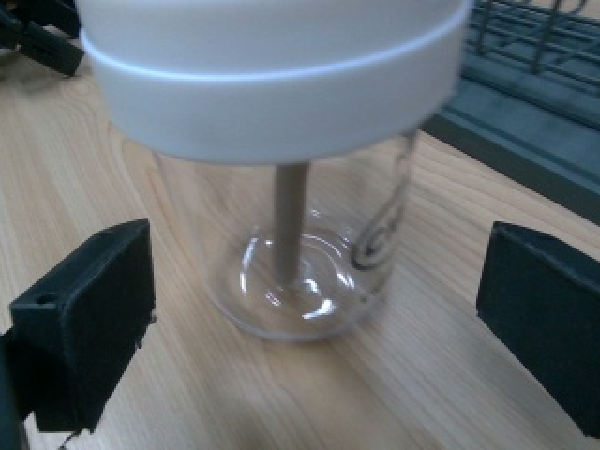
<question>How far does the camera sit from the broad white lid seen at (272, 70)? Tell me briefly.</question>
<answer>The distance between the lens and the broad white lid seen at (272, 70) is 7.3cm.</answer>
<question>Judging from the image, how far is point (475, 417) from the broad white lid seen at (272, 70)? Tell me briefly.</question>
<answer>Point (475, 417) and the broad white lid seen at (272, 70) are 11.4cm apart.</answer>
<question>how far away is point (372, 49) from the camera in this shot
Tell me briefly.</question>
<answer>From where the picture was taken, point (372, 49) is about 7.5cm away.</answer>
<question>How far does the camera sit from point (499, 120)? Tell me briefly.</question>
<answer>The range from the camera to point (499, 120) is 20.6cm.</answer>
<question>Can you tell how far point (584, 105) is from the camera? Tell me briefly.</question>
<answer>The z-distance from the camera to point (584, 105) is 19.5cm.</answer>
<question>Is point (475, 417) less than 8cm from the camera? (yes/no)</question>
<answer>No</answer>
